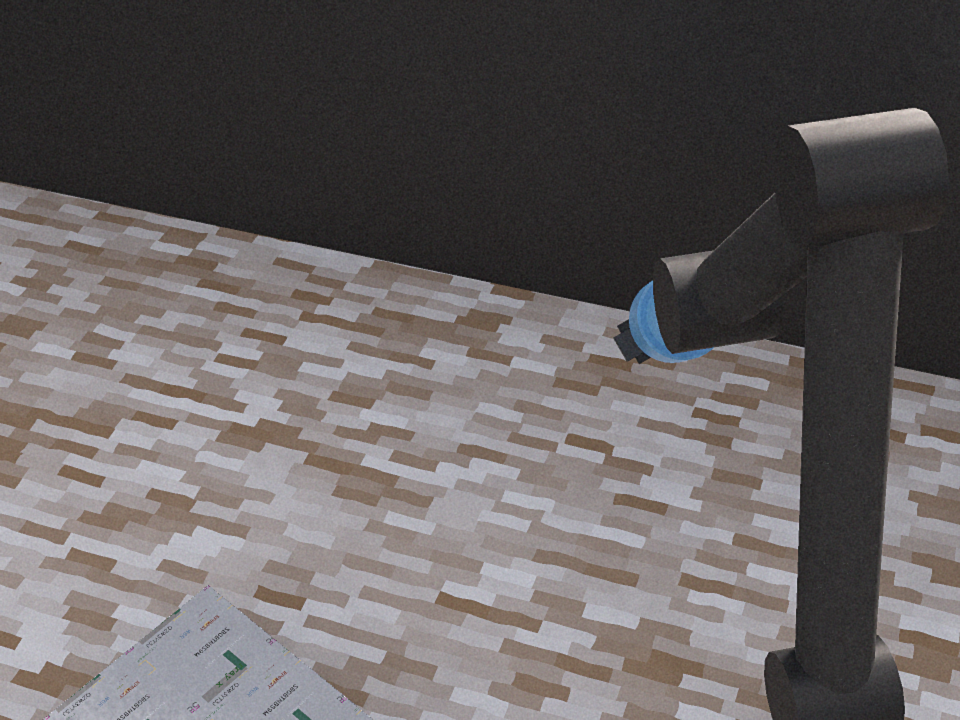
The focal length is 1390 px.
depth at the spot at pixel <743, 498>	110.8cm.
the spot at pixel <950, 359> range from camera	118.1cm.
the spot at pixel <191, 66> to the spot at pixel <743, 498> dist	61.6cm.
